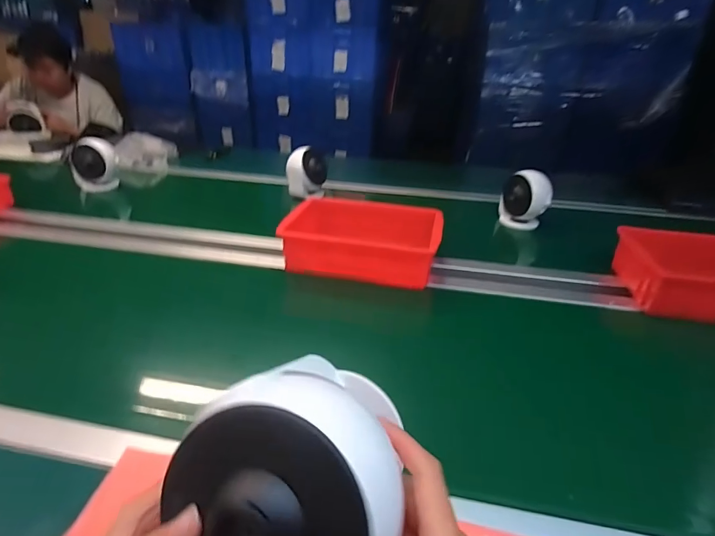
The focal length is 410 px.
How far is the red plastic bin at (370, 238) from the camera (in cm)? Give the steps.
Opposite edges: (276, 229), (438, 248)
Real size ≈ 33.8 cm
Size in the image = √((438 − 276)² + (248 − 229)²) = 163 px
Depth = focal length × real size ÷ size in the image = 410 × 33.8 ÷ 163 = 85.0 cm
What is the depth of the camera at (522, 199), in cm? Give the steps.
Opposite edges: (525, 169), (525, 230)
Real size ≈ 15.5 cm
Size in the image = 230 − 169 = 61 px
Depth = focal length × real size ÷ size in the image = 410 × 15.5 ÷ 61 = 104.2 cm
